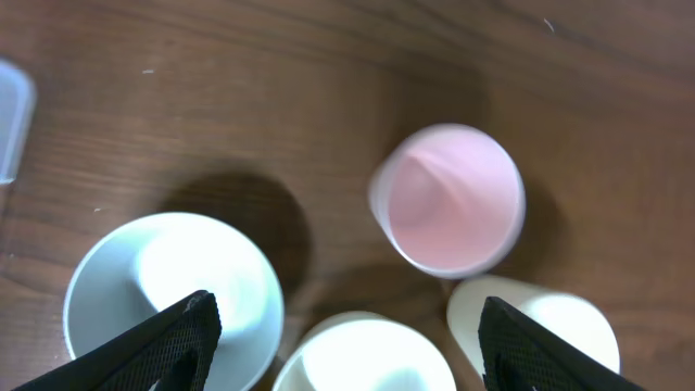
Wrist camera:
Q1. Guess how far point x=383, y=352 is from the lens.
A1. 26.6 cm from the camera.

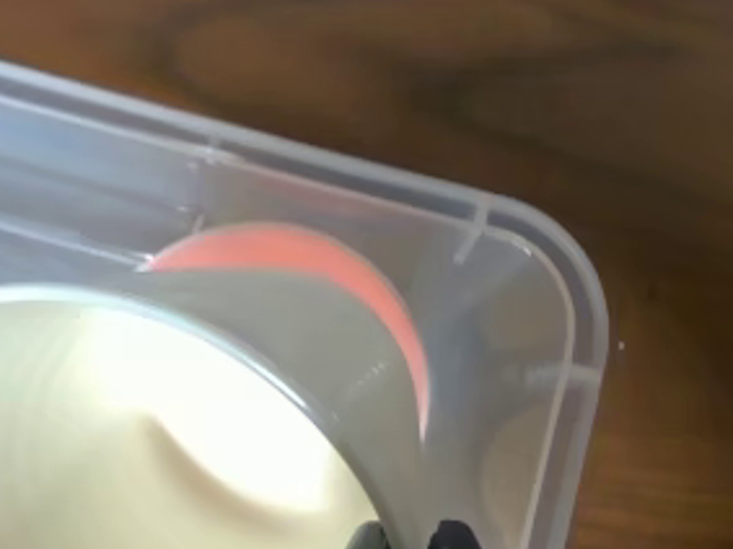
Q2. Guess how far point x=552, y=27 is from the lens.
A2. 33.1 cm from the camera.

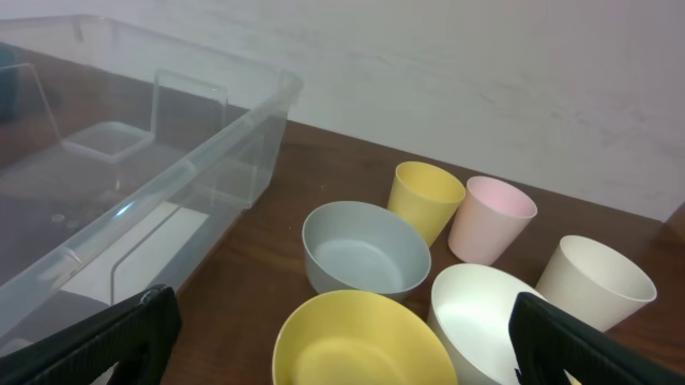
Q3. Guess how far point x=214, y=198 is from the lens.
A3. 28.2 cm from the camera.

